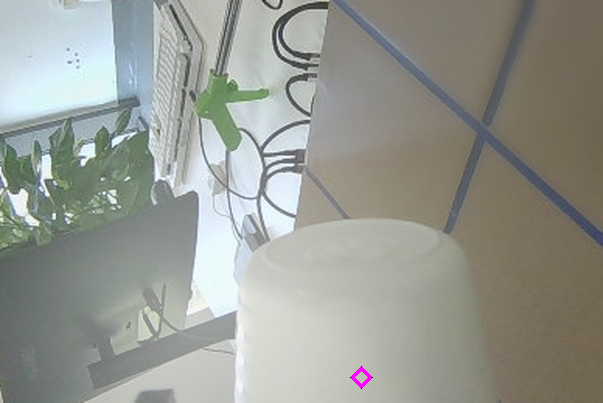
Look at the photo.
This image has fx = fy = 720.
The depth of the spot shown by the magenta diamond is 15 cm.
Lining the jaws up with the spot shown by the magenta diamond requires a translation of 1 cm to the left and 1 cm up.
